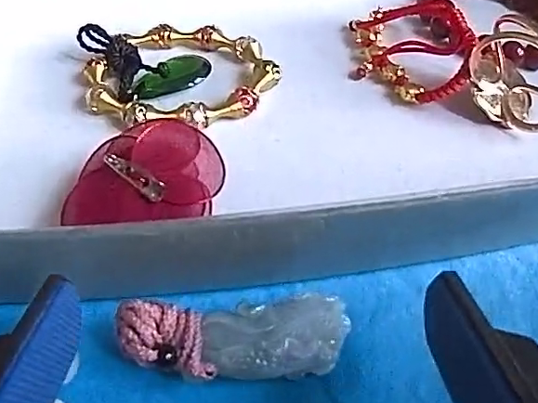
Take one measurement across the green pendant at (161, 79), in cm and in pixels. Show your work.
Physical span: about 3.0 cm
Edge pixels: (133, 89), (209, 63)
Span in pixels = sqrt((209 - 133)^2 + (89 - 63)^2) = 80 px
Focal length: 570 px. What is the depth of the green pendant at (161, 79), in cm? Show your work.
Distance from the camera = focal length * physical span / span in pixels = 570 * 3.0 / 80 = 21.4 cm
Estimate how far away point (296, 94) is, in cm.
21.1
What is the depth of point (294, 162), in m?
0.18
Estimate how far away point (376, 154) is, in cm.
18.8
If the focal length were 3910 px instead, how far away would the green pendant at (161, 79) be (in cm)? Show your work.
Distance from the camera = focal length * physical span / span in pixels = 3910 * 3.0 / 80 = 146.6 cm
